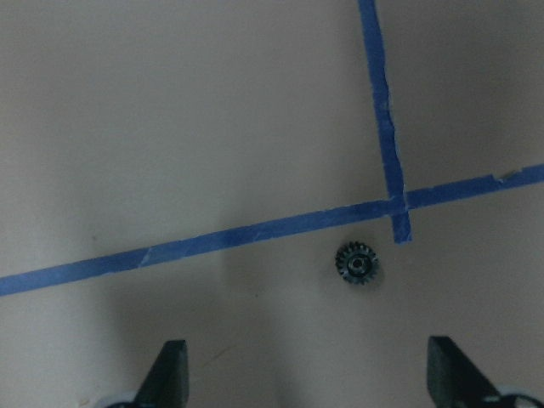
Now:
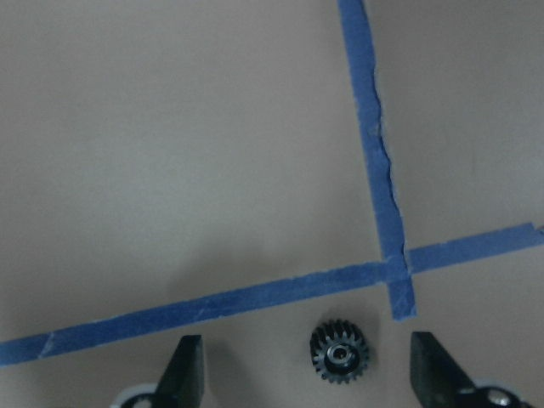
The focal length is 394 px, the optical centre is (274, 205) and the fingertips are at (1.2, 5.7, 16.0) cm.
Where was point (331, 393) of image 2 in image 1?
[352, 292]
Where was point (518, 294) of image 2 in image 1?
[484, 226]
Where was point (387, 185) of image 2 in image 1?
[392, 145]
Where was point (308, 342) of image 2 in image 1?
[334, 257]
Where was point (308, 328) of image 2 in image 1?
[334, 247]
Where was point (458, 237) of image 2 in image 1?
[441, 183]
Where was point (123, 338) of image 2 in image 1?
[202, 253]
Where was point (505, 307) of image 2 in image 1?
[475, 235]
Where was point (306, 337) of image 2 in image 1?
[333, 253]
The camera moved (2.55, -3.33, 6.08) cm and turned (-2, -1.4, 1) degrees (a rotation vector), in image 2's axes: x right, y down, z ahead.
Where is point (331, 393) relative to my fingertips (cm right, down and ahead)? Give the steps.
Match in image 1: (352, 292)
Lens distortion: small
Corrected for the turn = (352, 292) rotated by (2, 1.4, -1) degrees = (363, 277)
Parallax in y = 277 − 393 = -116 px
Pixels from centre = 277 − 205 = 72 px
Depth = (focal length × move down − pixels from centre × move ahead) ÷ parallax = (394 × (-3.33) − 72 × 6.08) ÷ (-116) = (-1312.02 − 437.76) ÷ (-116) = -1749.78 ÷ (-116) = 15.1 cm
Right of the camera = (x − centre x) × depth ÷ focal length = (331 − 274) × 15.1 ÷ 394 = 2.2 cm
Down from the camera = (y − centre y) × depth ÷ focal length = (393 − 205) × 15.1 ÷ 394 = 7.2 cm
Offset = (right, down, depth) − fingertips = (2.2, 7.2, 15.1) − (1.2, 5.7, 16.0) = (1.0, 1.5, -0.9) cm
Would the fingertips close on that exact spot? maybe
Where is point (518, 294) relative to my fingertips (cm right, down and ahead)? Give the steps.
Match in image 1: (484, 226)
Lens distortion: small
Corrected for the turn = (484, 226) rotated by (2, 1.4, -1) degrees = (497, 209)
Parallax in y = 209 − 294 = -85 px
Pixels from centre = 209 − 205 = 4 px
Depth = (focal length × move down − pixels from centre × move ahead) ÷ parallax = (394 × (-3.33) − 4 × 6.08) ÷ (-85) = (-1312.02 − 24.32) ÷ (-85) = -1336.34 ÷ (-85) = 15.7 cm
Right of the camera = (x − centre x) × depth ÷ focal length = (518 − 274) × 15.7 ÷ 394 = 9.7 cm
Down from the camera = (y − centre y) × depth ÷ focal length = (294 − 205) × 15.7 ÷ 394 = 3.5 cm
Offset = (right, down, depth) − fingertips = (9.7, 3.5, 15.7) − (1.2, 5.7, 16.0) = (8.5, -2.2, -0.3) cm
Would the fingertips close on that exact spot? no
